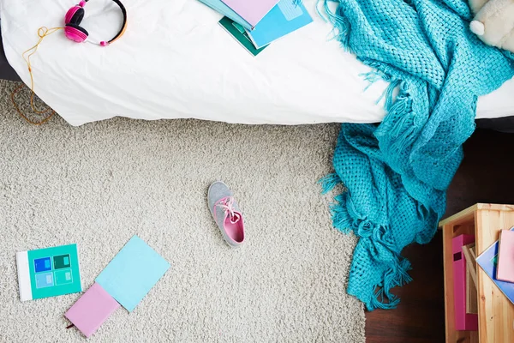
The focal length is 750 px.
distance camera the light blue notebook seen at (x=132, y=273)
2.70 metres.
What distance is the pink book on shelf seen at (x=461, y=285) from the camera at?
About 2.58 metres.
What is the depth value of the pink sneaker seen at (x=226, y=213)?
About 2.72 metres.
Give me the range from the camera to the pink notebook seen at (x=92, y=309).
It's roughly 2.65 metres from the lens.
